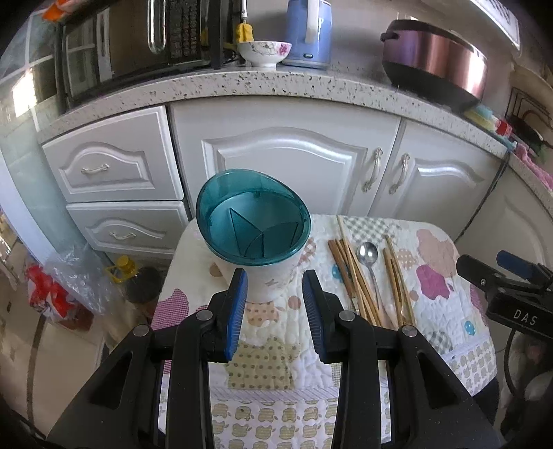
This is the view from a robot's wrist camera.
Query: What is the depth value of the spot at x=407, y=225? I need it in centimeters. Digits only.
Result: 40.2
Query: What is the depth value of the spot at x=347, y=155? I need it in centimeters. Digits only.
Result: 39.2
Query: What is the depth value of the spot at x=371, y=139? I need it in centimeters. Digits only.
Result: 35.9
